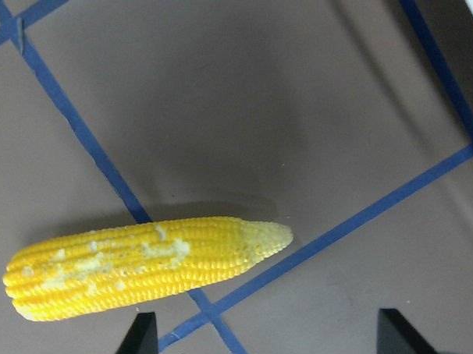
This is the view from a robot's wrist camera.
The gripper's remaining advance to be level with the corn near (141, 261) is 0.06 metres.
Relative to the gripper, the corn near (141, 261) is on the left.
